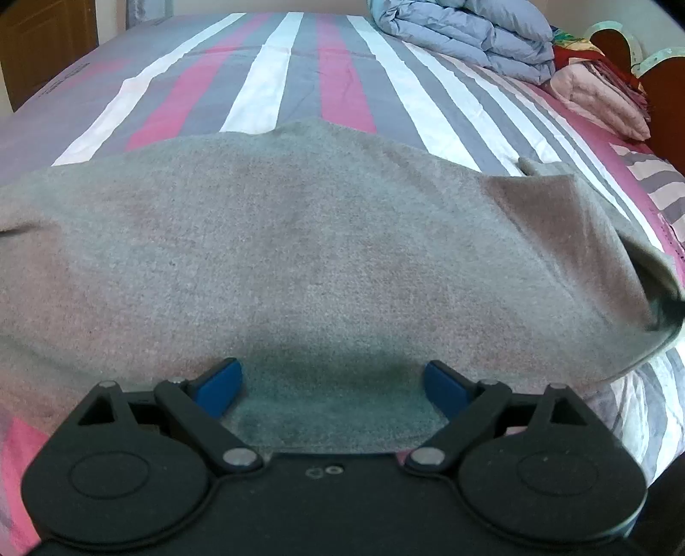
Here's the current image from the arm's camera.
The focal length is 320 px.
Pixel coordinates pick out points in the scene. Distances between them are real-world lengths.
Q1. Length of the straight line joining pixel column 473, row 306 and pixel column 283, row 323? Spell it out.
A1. four inches

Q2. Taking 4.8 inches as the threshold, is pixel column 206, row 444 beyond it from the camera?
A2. no

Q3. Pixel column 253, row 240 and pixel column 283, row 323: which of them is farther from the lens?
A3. pixel column 253, row 240

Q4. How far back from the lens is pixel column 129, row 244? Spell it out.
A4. six inches

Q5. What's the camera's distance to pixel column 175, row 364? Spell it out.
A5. five inches

